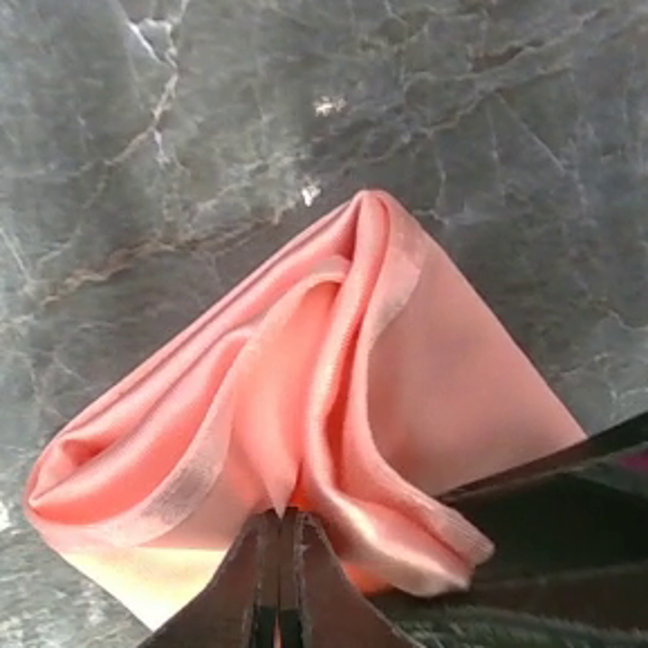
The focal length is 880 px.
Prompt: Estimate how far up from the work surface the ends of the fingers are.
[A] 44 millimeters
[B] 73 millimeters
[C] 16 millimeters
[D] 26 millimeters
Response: [D] 26 millimeters

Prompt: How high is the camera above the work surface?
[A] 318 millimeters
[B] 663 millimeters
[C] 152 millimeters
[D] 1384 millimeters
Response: [C] 152 millimeters

